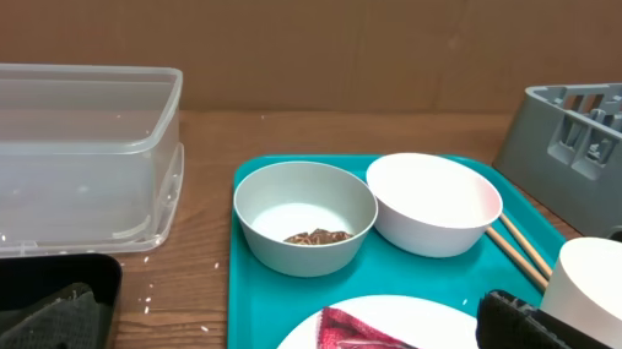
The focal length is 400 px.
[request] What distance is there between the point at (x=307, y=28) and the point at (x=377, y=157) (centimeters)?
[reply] Approximately 21.9 centimeters
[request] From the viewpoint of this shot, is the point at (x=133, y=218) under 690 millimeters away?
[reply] Yes
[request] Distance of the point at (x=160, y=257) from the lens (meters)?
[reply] Approximately 0.332 meters
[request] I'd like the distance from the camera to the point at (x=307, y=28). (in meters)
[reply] Approximately 0.560 meters
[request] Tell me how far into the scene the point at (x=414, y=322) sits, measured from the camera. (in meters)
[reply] Approximately 0.275 meters
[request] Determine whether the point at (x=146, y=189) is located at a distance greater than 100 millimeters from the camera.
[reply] Yes
